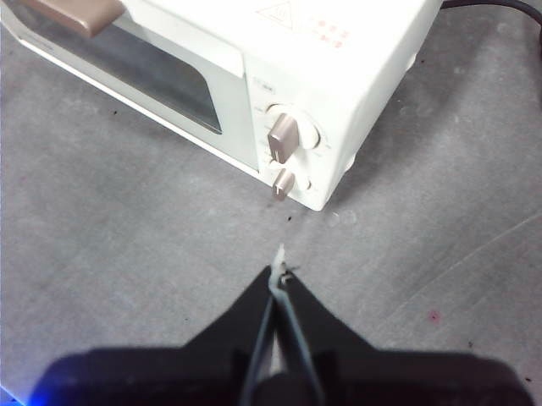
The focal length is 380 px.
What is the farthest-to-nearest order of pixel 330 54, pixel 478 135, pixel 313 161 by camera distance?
pixel 478 135
pixel 313 161
pixel 330 54

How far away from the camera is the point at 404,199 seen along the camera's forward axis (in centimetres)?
37.6

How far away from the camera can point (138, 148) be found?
0.394 metres

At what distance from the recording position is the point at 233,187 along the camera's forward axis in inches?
15.03

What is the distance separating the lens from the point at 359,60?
0.614ft

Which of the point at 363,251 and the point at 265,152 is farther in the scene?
the point at 363,251

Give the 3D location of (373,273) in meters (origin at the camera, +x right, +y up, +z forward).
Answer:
(0.088, -0.067, 0.354)

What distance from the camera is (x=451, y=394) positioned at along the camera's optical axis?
53 millimetres

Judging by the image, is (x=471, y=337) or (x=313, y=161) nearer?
(x=313, y=161)

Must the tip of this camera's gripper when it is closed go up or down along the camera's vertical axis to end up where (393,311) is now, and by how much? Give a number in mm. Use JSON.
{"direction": "down", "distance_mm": 73}

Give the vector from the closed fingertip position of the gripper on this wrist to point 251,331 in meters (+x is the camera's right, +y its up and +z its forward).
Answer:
(-0.006, -0.003, -0.048)

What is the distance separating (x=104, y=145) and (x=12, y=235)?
0.120 metres

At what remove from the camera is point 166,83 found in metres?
0.298

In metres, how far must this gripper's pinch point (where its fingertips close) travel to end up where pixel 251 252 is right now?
0.229

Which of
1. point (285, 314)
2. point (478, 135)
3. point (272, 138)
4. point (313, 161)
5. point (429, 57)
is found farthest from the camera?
point (429, 57)

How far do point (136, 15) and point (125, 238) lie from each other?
0.212 meters

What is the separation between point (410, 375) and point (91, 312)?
35.1cm

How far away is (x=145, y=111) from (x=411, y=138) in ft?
0.881

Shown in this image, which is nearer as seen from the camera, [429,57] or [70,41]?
[70,41]

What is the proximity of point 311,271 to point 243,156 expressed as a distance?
124 mm

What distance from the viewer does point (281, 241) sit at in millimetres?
364

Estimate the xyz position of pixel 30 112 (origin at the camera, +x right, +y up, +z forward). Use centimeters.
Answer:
(-26.3, 9.4, 40.6)

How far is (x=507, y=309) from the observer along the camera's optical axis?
0.343 metres

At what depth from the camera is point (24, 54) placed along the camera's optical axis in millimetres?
431

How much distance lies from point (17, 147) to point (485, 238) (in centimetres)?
47.4

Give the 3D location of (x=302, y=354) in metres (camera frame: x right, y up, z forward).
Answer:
(0.005, -0.033, 0.081)

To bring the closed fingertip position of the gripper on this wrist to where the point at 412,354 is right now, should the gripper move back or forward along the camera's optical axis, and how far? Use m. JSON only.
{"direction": "back", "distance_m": 0.076}
